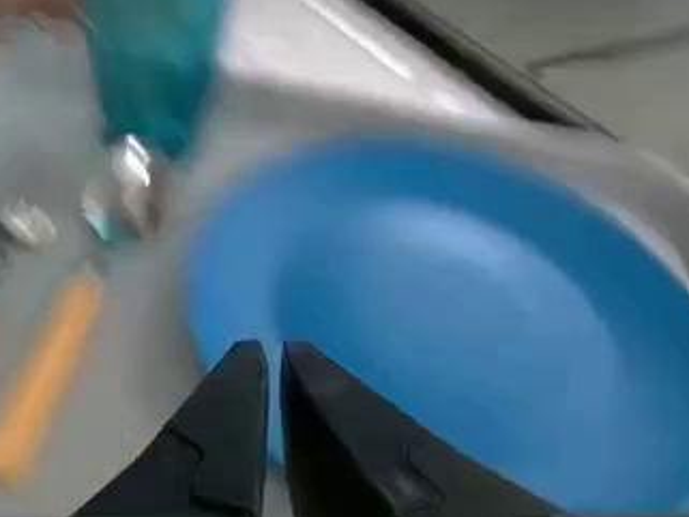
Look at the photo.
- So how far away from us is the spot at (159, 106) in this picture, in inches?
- 14 inches from the camera.
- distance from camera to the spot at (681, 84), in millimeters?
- 2438 millimeters, roughly.
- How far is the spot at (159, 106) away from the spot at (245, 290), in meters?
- It comes to 0.11 meters.
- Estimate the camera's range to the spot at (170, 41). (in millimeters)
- Looks like 334 millimeters.
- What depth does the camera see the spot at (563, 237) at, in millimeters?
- Looks like 395 millimeters.
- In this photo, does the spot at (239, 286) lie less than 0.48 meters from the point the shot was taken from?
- Yes
